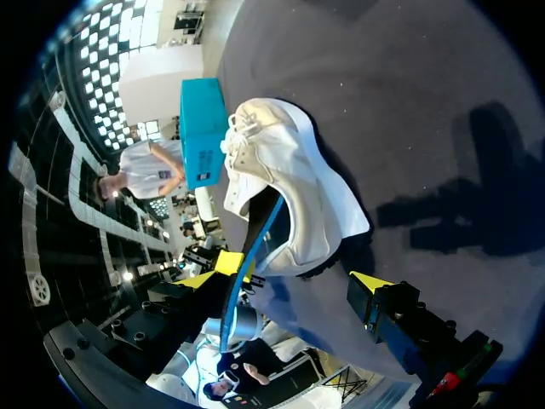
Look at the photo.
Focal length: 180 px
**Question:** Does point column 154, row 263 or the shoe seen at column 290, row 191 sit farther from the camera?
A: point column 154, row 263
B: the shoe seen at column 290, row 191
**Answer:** A: point column 154, row 263

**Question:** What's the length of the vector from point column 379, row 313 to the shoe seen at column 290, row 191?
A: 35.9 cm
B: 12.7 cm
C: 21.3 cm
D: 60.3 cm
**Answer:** B: 12.7 cm

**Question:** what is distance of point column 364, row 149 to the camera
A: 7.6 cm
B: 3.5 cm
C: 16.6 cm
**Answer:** C: 16.6 cm

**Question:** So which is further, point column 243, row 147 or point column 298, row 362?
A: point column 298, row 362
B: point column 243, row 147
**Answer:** A: point column 298, row 362

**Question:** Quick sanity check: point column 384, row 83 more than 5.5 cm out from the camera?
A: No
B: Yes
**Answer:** B: Yes

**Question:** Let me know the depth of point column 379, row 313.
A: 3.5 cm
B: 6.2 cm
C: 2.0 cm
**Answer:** B: 6.2 cm

